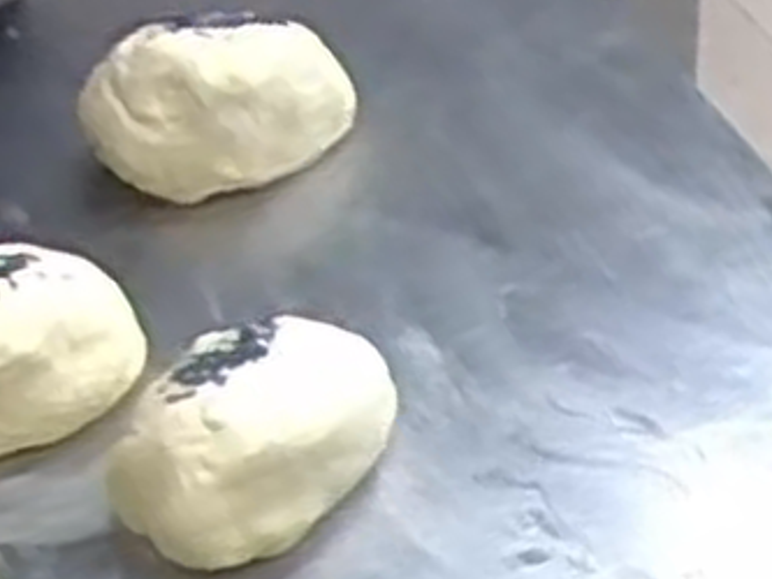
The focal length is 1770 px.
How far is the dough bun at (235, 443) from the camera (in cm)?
52.6
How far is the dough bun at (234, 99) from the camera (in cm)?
61.5
